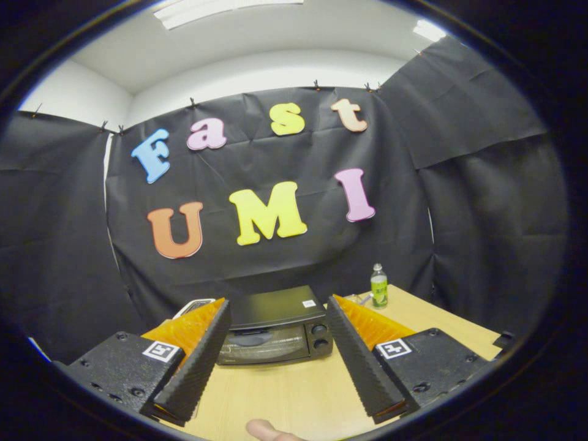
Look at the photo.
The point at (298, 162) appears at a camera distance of 109 cm.
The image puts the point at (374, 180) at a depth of 106 cm.
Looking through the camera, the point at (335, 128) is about 114 cm away.
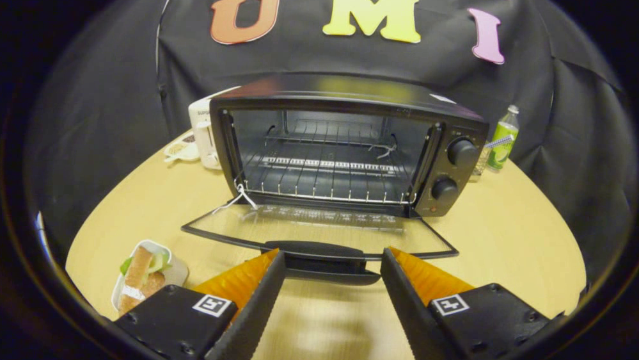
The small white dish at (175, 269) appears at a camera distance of 18 cm.
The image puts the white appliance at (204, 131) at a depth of 32 cm.
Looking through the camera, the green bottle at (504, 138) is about 27 cm away.
